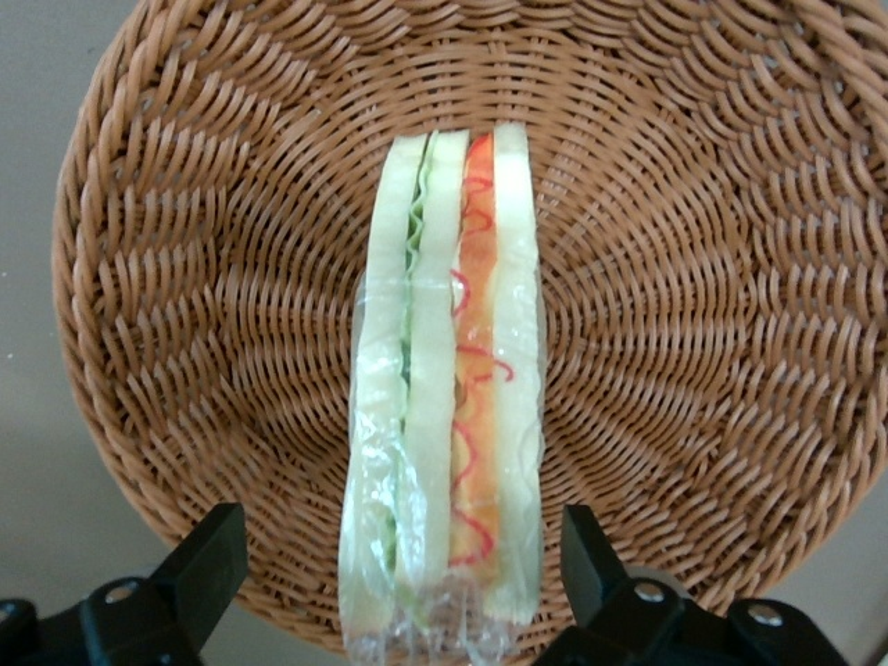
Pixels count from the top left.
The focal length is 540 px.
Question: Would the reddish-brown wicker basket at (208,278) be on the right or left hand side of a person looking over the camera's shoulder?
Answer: left

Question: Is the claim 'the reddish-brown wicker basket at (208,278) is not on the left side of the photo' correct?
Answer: no

